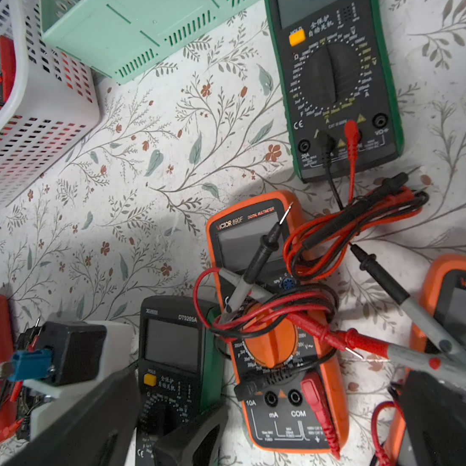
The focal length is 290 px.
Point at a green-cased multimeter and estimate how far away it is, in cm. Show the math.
Position in the image: (323, 8)
Edge pixels: (280, 80), (388, 61)
Span in pixels = sqrt((388 - 280)**2 + (80 - 61)**2) = 110 px
Physical span ~ 8.4 cm
Distance = focal length * physical span / span in pixels = 290 * 8.4 / 110 = 22.1 cm
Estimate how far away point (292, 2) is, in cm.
23.8
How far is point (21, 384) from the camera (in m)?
0.361
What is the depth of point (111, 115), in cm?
37.8
